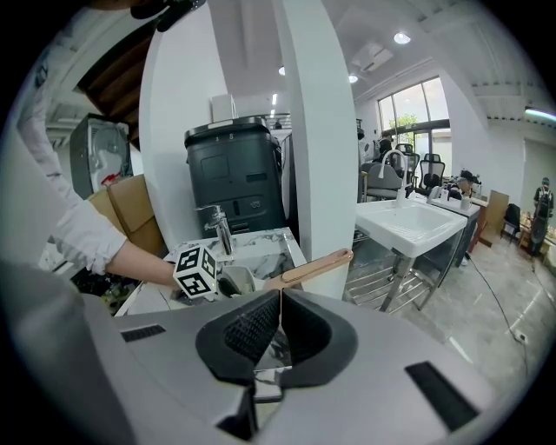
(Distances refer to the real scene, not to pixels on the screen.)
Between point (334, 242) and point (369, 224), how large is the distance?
0.570ft

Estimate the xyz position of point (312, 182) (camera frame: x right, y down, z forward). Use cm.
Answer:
(11.5, -14.8, 45.5)

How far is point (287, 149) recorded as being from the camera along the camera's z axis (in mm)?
1048

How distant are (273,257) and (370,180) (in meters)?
1.750

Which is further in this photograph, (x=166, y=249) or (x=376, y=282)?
(x=376, y=282)

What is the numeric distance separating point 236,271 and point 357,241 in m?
0.837

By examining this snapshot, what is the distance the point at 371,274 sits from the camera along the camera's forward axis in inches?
36.58

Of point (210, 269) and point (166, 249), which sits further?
point (166, 249)

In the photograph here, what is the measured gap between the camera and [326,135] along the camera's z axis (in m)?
0.399

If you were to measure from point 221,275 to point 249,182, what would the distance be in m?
0.564

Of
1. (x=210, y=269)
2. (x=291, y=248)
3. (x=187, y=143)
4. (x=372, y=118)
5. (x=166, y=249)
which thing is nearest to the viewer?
(x=210, y=269)

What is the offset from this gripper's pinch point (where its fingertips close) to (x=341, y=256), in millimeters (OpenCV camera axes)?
(120, 9, 118)

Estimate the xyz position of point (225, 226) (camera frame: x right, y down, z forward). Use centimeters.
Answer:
(-17.5, 1.1, 40.0)

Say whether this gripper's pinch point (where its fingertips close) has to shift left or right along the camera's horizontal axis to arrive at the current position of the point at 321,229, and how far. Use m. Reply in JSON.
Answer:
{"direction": "right", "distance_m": 0.175}

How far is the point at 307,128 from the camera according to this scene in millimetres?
385

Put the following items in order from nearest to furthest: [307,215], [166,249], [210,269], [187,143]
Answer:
[210,269], [307,215], [187,143], [166,249]

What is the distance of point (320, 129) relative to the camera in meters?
0.390

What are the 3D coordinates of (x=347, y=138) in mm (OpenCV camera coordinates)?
(254, -318, 411)

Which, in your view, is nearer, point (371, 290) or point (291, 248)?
point (291, 248)

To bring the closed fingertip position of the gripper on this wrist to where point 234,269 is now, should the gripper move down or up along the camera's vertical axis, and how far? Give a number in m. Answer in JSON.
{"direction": "down", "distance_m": 0.090}

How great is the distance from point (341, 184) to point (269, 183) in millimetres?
438

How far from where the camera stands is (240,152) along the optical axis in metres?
0.669

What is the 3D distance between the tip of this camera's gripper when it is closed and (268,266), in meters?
0.336

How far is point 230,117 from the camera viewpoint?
139.4 centimetres

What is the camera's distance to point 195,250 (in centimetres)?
24.0

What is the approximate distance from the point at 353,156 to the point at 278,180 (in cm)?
49.2

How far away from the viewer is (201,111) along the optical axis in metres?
1.074
